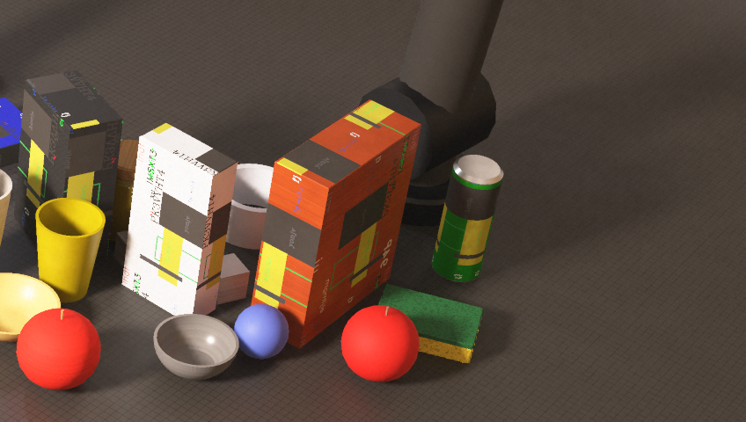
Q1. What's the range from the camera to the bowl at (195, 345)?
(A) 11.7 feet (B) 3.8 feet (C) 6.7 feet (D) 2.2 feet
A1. (C) 6.7 feet

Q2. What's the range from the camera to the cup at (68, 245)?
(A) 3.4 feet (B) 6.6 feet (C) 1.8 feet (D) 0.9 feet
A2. (B) 6.6 feet

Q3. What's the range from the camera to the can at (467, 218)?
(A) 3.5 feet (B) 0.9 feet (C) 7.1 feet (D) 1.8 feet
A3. (C) 7.1 feet

